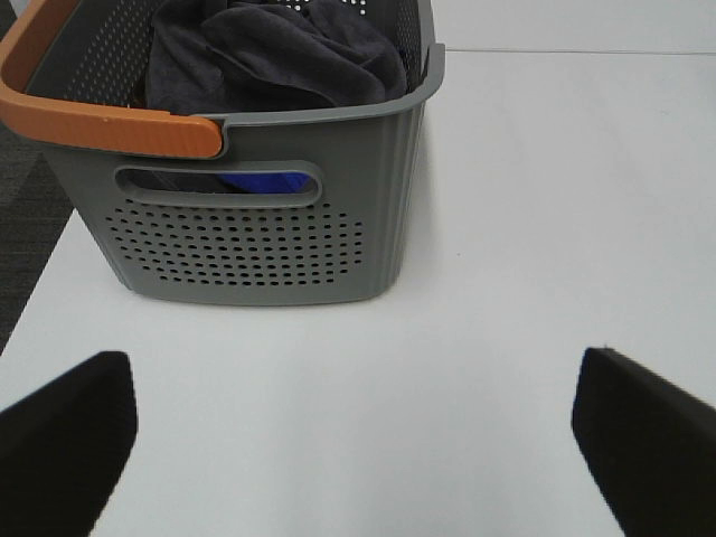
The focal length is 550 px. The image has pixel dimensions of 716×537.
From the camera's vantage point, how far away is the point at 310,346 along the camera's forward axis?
414mm

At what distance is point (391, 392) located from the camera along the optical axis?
1.277 feet

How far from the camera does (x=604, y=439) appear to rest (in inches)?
4.34

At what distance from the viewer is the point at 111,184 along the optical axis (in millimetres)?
336

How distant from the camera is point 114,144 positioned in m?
0.30

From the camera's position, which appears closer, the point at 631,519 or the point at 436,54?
the point at 631,519

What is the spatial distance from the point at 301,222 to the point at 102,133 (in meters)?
0.12

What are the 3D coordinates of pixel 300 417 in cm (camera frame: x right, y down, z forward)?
(-3.8, 11.8, 37.7)

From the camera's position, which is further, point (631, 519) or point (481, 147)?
point (481, 147)

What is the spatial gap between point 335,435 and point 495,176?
0.30 metres

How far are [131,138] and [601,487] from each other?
270 millimetres

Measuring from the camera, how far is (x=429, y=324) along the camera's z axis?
42.6 centimetres

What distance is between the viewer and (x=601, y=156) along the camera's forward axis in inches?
21.96

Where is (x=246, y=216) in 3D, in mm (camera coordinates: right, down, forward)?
(-69, -18, 350)

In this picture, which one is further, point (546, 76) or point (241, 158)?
point (546, 76)

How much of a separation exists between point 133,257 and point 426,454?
24.3 centimetres

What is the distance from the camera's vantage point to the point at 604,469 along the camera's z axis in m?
0.11

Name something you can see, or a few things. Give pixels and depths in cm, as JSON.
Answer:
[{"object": "towel", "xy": [275, 56], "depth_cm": 50.8}, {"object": "grey perforated basket", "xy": [258, 223], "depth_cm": 35.5}, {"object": "orange handle", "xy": [105, 125], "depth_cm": 29.1}, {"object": "blue cloth", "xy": [263, 182], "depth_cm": 36.0}]
